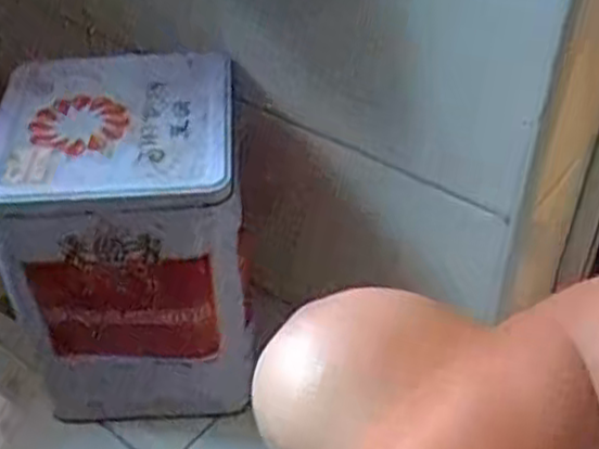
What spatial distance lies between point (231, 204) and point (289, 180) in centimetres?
5.7

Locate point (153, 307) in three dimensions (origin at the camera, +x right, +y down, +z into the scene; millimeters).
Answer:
(-145, 82, 804)

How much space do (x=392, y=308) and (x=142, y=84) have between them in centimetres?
50.1

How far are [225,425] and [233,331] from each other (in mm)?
118

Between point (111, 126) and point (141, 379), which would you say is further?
point (141, 379)

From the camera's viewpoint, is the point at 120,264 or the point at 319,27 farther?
the point at 120,264

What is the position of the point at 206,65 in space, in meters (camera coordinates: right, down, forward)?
(-0.092, -0.158, 0.806)

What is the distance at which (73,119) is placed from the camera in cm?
79.3

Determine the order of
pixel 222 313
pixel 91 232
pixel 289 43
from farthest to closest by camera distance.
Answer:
1. pixel 222 313
2. pixel 91 232
3. pixel 289 43

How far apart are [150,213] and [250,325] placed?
186mm

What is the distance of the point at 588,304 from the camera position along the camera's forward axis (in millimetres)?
326

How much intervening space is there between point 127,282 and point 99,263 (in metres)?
0.035

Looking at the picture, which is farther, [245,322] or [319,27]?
[245,322]

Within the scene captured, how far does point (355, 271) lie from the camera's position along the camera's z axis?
2.744 feet

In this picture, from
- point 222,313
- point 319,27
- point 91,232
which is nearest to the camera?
point 319,27

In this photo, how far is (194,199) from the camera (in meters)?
0.734

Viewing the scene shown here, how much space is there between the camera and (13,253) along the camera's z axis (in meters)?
0.749

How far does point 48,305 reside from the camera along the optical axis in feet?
2.669

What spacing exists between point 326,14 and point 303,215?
24.2 centimetres

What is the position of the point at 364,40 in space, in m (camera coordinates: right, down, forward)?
(0.045, -0.129, 0.573)

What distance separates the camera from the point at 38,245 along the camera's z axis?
2.458 ft

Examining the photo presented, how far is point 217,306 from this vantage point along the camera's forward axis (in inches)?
32.24

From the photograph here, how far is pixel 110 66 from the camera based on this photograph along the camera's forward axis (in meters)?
0.876
